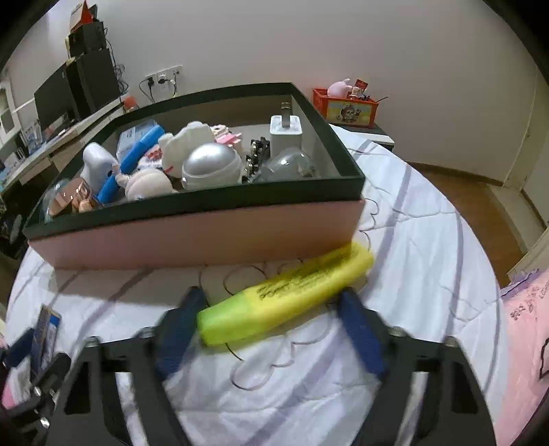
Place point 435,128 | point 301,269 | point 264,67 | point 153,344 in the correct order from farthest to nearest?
1. point 435,128
2. point 264,67
3. point 301,269
4. point 153,344

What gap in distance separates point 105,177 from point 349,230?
0.759ft

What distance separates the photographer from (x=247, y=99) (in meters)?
0.24

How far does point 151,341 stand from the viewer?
0.217 feet

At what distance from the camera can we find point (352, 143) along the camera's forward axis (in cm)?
21.7

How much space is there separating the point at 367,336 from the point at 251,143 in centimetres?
19.0

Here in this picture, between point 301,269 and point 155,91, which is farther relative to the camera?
point 155,91

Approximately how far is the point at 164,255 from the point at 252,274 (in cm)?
5.5

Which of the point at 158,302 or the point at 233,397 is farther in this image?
the point at 158,302

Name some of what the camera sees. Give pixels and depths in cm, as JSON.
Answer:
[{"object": "box", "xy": [192, 237], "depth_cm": 10.6}, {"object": "quilt", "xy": [429, 240], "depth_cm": 12.8}]

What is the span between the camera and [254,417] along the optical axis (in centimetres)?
7.3

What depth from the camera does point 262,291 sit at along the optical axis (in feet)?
0.34

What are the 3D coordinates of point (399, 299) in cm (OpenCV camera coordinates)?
(7.6, 3.8, 10.4)

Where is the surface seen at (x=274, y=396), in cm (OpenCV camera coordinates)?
(0.2, 7.7, 8.0)

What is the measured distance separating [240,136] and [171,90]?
45.11 inches

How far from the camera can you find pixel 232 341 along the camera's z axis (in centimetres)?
9.8

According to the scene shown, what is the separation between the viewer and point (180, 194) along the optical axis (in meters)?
0.09

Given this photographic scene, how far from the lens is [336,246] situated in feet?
0.40
